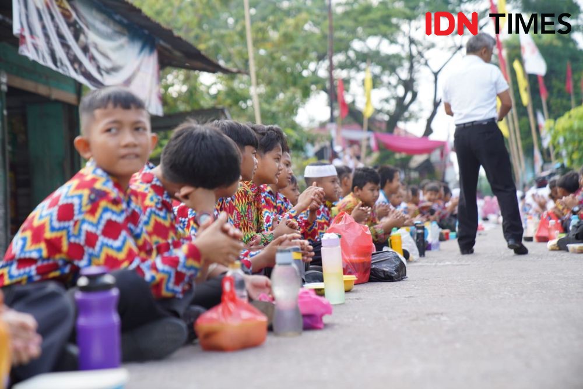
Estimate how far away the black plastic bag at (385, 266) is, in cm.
566.4
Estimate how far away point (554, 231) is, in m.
9.297
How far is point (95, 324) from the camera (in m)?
2.299
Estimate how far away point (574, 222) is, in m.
7.887
